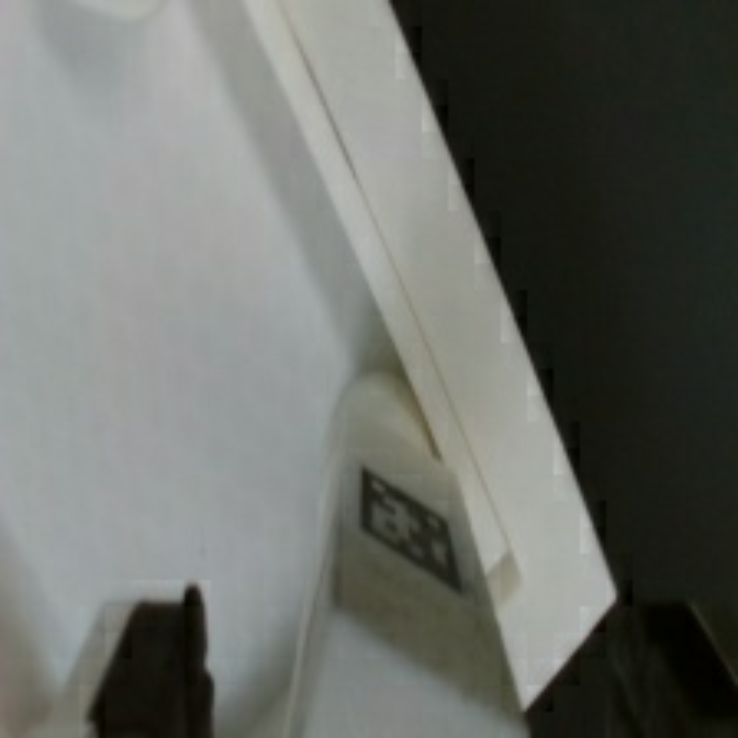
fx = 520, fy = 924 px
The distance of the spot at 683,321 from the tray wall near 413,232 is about 3.7 in.
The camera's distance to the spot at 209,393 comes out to 6.5 in.
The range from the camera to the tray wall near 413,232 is 5.3 in.
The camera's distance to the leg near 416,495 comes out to 4.5 in.
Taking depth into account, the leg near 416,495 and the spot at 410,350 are 1.2 in apart.
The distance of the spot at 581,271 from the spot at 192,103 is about 4.8 in.
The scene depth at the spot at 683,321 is 6.6 in.
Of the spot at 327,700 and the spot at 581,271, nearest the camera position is the spot at 327,700.
